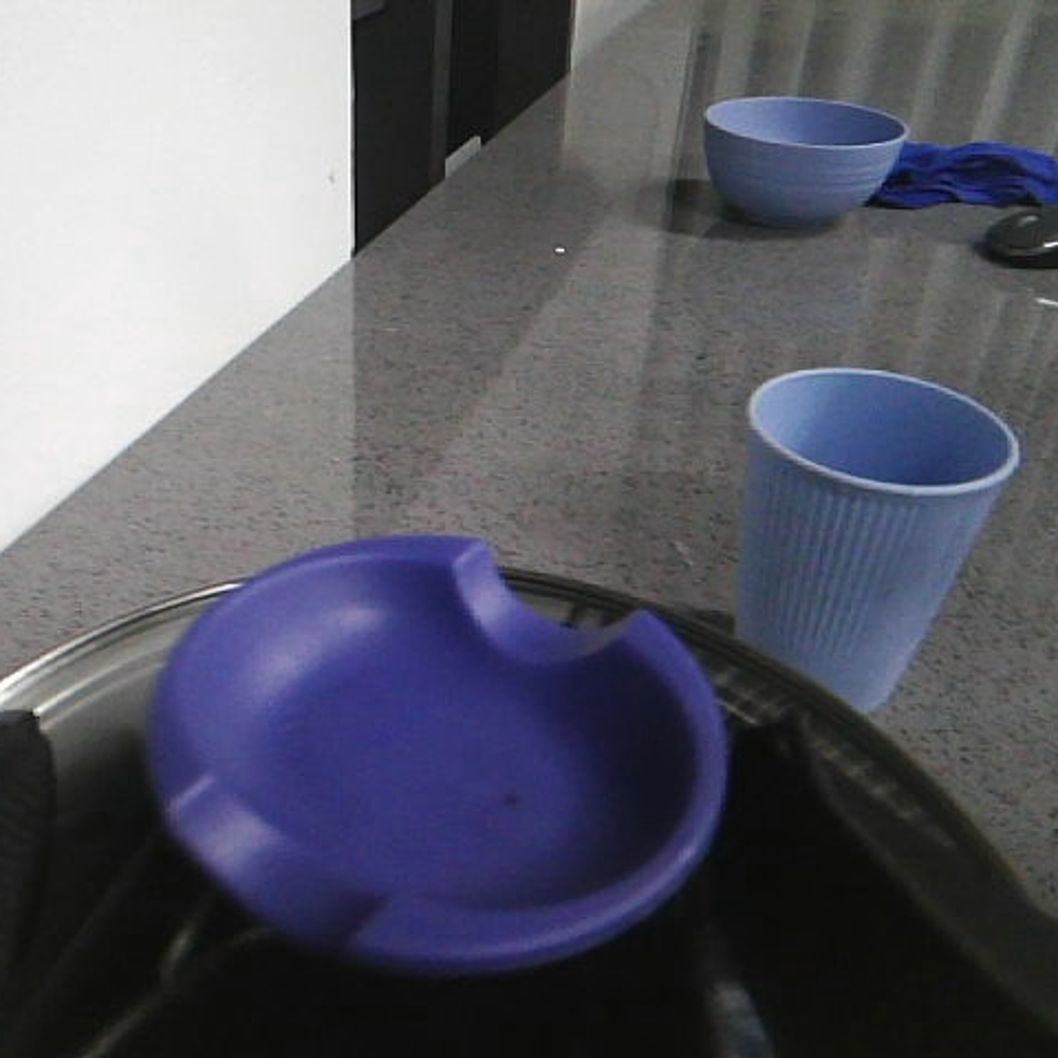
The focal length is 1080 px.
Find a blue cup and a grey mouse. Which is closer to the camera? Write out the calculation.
Blue cup: pixel (904, 497), depth ≈ 32.3 cm
Grey mouse: pixel (1050, 236), depth ≈ 75.0 cm
Depths: 32.3 < 75.0
Closer to the camera: blue cup
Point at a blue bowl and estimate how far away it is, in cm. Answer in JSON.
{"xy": [792, 159], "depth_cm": 76.4}
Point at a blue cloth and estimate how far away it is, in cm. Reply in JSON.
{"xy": [981, 175], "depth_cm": 87.9}
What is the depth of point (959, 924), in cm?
7.8
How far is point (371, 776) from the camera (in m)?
0.12
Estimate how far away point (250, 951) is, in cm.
15.1
